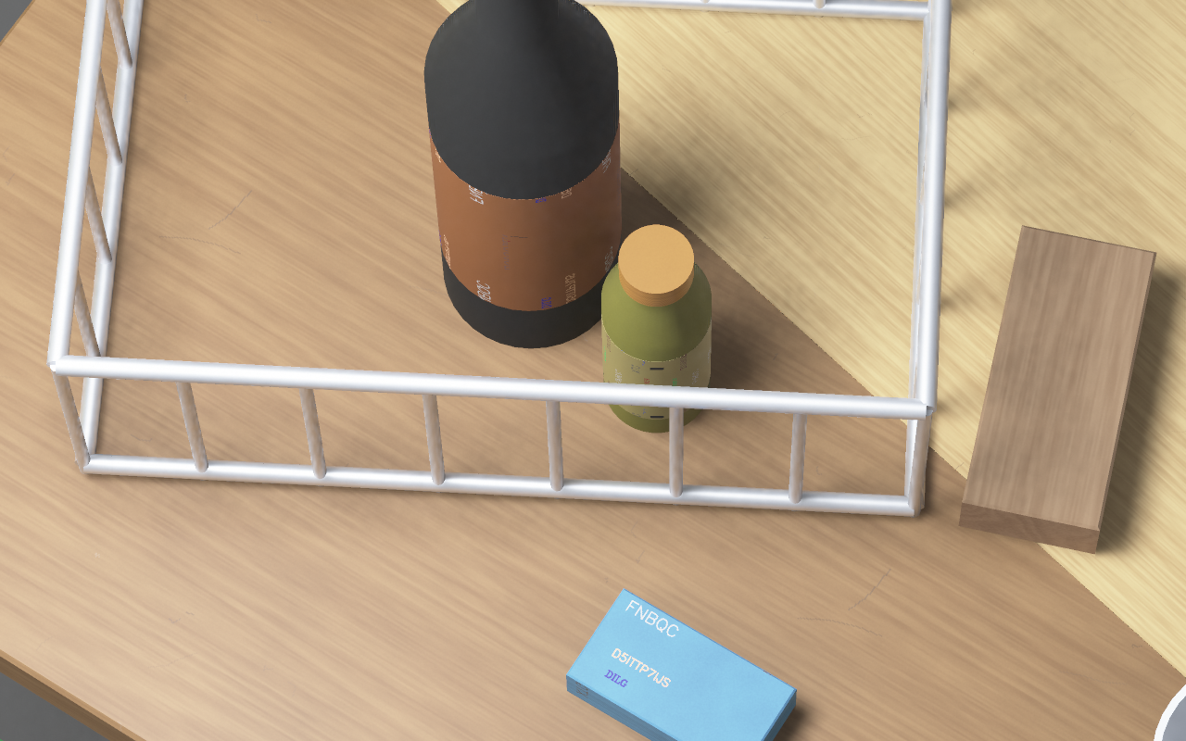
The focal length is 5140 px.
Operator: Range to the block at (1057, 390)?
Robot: 2.12m
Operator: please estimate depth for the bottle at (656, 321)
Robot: 2.06m
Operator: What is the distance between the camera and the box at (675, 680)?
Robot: 2.08m
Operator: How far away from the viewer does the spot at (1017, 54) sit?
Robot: 2.22m
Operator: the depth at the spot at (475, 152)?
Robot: 2.00m
